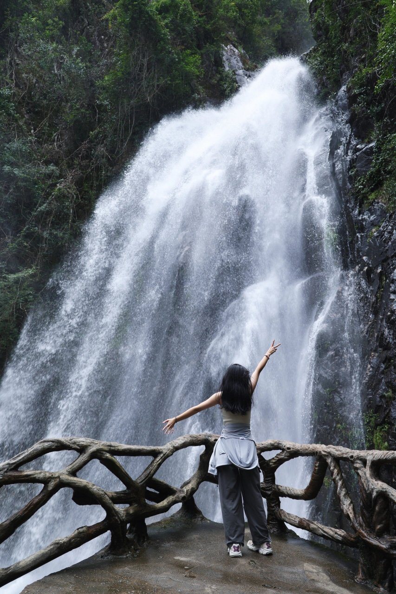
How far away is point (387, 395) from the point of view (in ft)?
19.1

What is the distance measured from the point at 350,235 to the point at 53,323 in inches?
304

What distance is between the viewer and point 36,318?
11.7m

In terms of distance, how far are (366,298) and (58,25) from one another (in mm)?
17040

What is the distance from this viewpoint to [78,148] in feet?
50.2

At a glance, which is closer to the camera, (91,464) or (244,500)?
(244,500)

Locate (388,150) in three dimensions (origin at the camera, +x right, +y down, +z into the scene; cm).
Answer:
(372, -287, 816)

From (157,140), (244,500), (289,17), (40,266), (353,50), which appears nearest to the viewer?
(244,500)

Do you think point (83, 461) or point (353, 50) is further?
point (353, 50)

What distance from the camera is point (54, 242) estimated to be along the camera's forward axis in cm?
1308

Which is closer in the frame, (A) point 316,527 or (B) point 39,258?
(A) point 316,527

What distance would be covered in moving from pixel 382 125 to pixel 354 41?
373 centimetres

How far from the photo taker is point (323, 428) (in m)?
6.92

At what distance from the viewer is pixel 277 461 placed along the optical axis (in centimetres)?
416

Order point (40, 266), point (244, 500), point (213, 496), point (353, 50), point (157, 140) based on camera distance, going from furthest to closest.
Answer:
1. point (157, 140)
2. point (40, 266)
3. point (353, 50)
4. point (213, 496)
5. point (244, 500)

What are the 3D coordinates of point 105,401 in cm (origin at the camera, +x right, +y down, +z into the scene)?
(-208, 236, 943)

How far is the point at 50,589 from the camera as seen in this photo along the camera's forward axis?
2.60 meters

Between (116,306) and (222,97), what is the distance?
1131cm

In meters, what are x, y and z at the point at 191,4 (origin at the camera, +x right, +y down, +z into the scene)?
(-0.27, -12.94, 18.52)

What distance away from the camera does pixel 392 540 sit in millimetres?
2953

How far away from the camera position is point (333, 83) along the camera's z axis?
13.8 metres

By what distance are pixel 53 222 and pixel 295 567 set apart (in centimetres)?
1245

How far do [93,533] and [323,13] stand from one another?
50.2 ft
